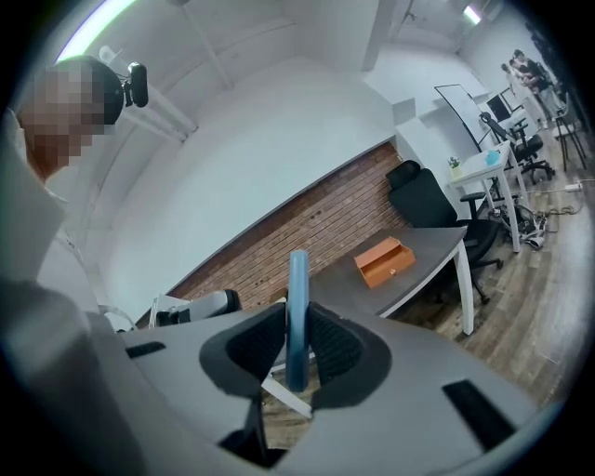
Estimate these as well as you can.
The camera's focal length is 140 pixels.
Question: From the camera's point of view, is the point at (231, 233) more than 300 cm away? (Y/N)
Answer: N.

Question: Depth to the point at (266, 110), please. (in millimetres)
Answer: That's 1055 mm.

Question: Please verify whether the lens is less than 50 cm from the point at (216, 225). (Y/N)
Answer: N.

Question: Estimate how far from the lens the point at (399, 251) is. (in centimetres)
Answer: Roughly 59.7 cm from the viewpoint.

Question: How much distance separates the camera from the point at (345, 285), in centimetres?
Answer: Maybe 71.4 cm.

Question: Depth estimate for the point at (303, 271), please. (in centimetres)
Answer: Approximately 11.5 cm.

